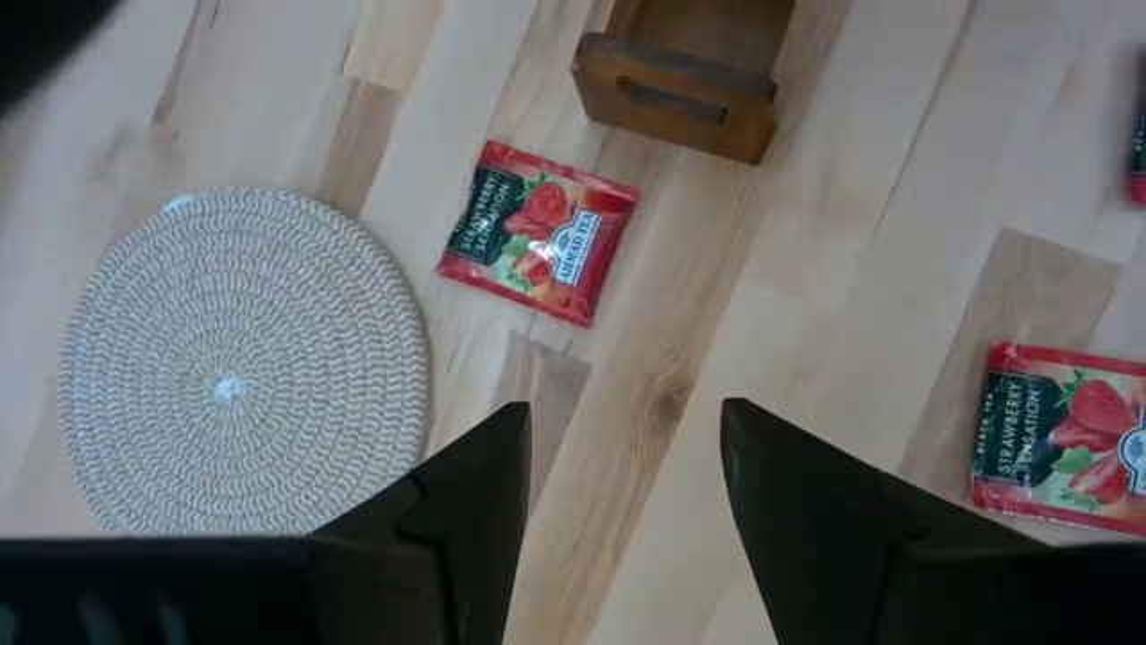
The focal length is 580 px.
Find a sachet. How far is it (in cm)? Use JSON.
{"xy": [536, 233], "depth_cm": 25.7}
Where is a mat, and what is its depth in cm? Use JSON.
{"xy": [242, 359], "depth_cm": 27.5}
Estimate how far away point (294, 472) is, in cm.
26.9
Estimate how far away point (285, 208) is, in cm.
27.4
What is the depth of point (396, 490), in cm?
7.2
